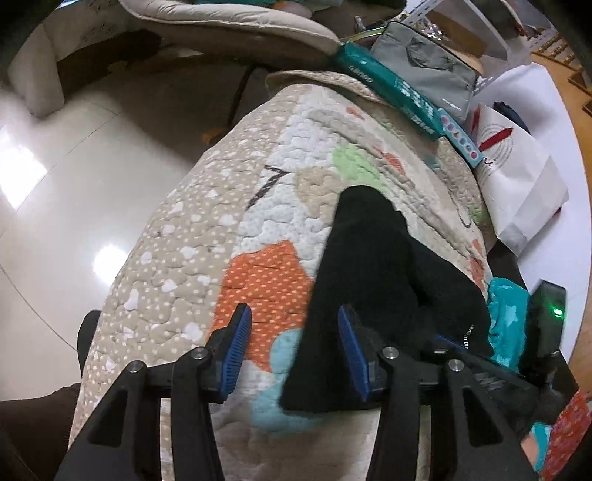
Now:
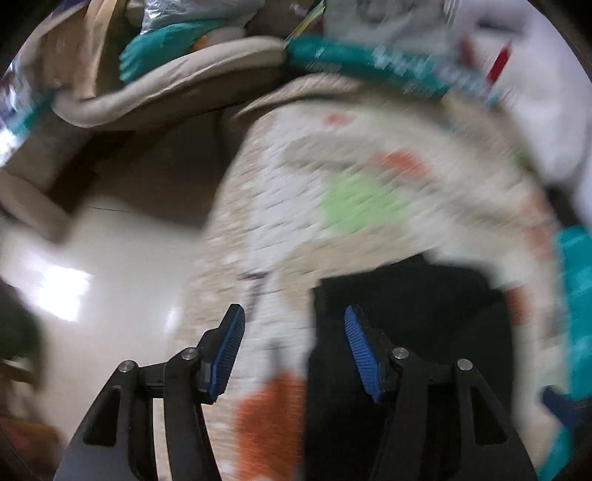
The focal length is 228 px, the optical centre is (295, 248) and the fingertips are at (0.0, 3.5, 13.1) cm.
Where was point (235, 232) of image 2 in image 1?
[263, 140]
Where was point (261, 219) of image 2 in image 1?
[287, 140]
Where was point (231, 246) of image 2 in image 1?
[259, 147]
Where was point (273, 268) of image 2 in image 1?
[293, 171]
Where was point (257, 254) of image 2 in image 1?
[280, 158]
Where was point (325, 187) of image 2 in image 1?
[338, 146]
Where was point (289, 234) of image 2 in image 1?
[306, 157]
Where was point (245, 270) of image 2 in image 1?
[268, 163]
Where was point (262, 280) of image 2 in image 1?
[281, 174]
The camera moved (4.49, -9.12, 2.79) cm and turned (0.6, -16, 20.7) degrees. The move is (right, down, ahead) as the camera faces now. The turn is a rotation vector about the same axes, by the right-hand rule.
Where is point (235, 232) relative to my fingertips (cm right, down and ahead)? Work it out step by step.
In image 1: (263, 140)
Lens distortion: too large to triangulate
Depth by eye: about 20.1 cm
Right of the camera = (x - centre x) * depth / focal length = (235 - 295) * 20.1 / 228 = -5.3 cm
Down from the camera = (y - centre y) * depth / focal length = (232 - 248) * 20.1 / 228 = -1.4 cm
From the fingertips = (right, down, depth) - fingertips = (-5.3, -1.4, 20.1) - (0.0, 3.5, 13.1) = (-5.3, -4.9, 7.0) cm
Would the fingertips close on that exact spot? no
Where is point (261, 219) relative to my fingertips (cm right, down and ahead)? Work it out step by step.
In image 1: (287, 140)
Lens distortion: too large to triangulate
Depth by eye: about 20.3 cm
Right of the camera = (x - centre x) * depth / focal length = (261 - 295) * 20.3 / 228 = -3.0 cm
Down from the camera = (y - centre y) * depth / focal length = (219 - 248) * 20.3 / 228 = -2.6 cm
From the fingertips = (right, down, depth) - fingertips = (-3.0, -2.6, 20.3) - (0.0, 3.5, 13.1) = (-3.0, -6.1, 7.2) cm
Would the fingertips close on that exact spot? no
